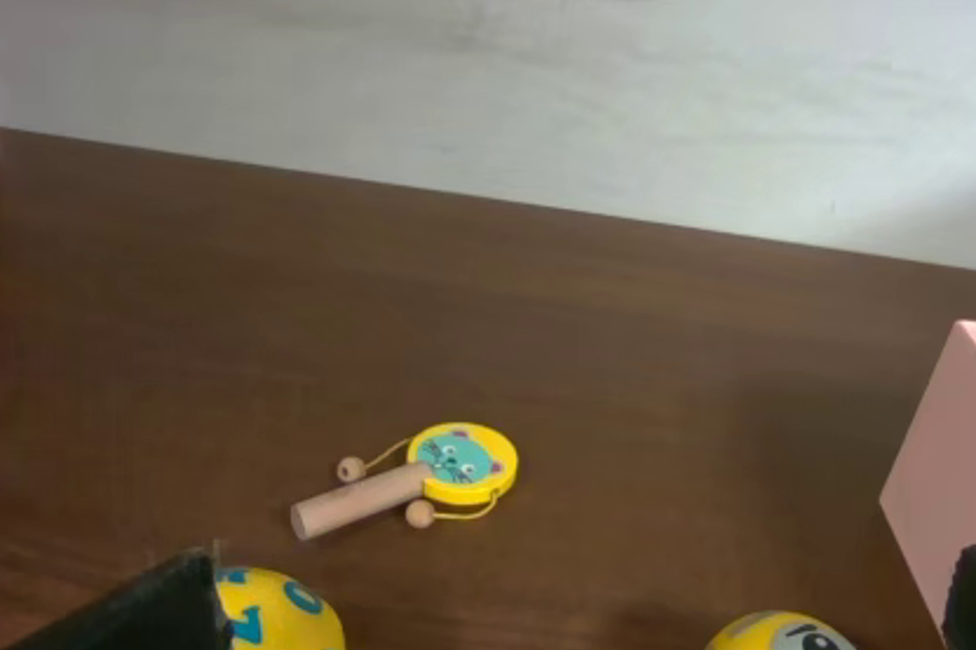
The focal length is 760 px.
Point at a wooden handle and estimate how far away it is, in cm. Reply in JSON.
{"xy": [353, 503], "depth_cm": 30.7}
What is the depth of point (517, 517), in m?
0.331
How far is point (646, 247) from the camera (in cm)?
58.5
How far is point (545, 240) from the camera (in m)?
0.571
